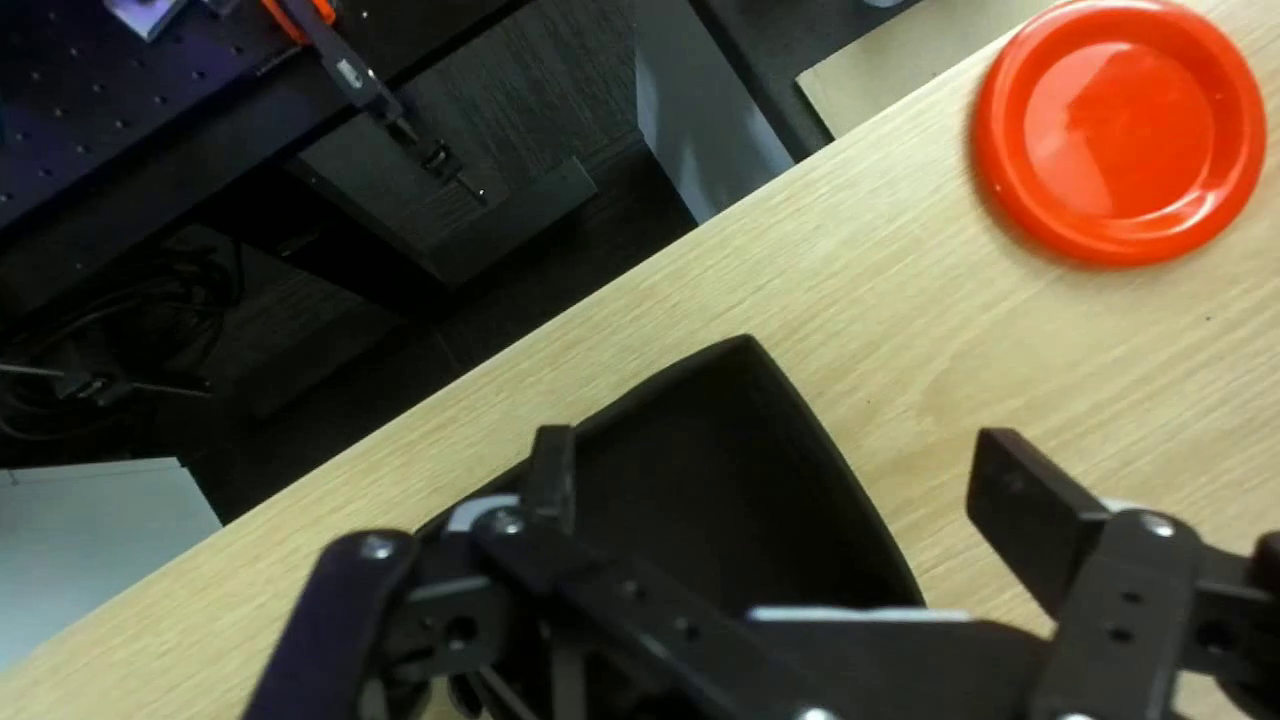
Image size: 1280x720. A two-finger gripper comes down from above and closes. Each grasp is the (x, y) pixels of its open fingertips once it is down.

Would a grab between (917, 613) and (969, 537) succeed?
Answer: No

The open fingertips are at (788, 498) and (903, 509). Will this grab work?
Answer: Yes

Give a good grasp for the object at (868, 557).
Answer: [[750, 458], [833, 380]]

